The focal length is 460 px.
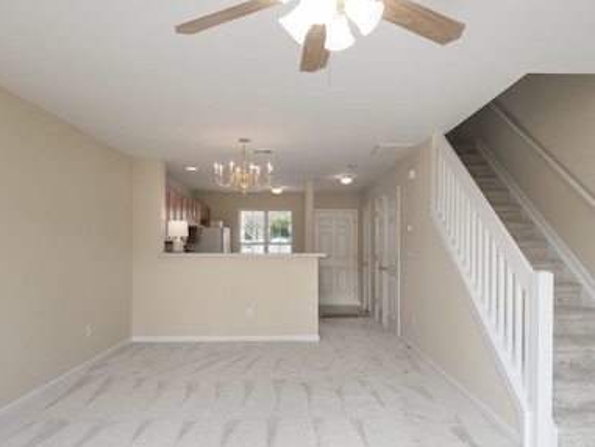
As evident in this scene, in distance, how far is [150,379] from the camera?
4142 mm

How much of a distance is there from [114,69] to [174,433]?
2.33m

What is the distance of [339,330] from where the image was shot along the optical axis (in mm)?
6513

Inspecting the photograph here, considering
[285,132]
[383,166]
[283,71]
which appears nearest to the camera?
[283,71]

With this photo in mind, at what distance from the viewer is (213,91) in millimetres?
3367

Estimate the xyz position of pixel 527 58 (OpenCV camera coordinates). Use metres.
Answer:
(1.38, -0.98, 2.74)

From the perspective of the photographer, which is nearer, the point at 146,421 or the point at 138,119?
the point at 146,421

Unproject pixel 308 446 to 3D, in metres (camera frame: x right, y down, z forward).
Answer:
(0.07, 1.34, 2.65)

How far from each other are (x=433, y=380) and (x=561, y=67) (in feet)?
8.80

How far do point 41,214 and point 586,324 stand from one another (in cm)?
434

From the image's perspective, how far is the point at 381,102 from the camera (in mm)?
3564

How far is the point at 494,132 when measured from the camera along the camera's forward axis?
524 centimetres

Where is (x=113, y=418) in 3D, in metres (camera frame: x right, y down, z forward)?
(-1.28, 1.36, 3.16)

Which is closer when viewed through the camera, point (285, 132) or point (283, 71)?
point (283, 71)

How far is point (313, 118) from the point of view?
401 centimetres

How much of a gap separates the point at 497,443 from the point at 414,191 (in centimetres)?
309

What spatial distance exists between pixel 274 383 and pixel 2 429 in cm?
197

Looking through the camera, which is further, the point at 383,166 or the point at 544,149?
the point at 383,166

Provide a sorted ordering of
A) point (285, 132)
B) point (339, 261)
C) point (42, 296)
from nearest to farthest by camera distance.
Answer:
point (42, 296) → point (285, 132) → point (339, 261)

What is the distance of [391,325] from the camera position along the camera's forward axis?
6.33m

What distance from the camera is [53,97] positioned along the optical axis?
3.55 metres

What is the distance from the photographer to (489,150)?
5375mm

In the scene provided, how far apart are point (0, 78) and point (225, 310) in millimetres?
3560
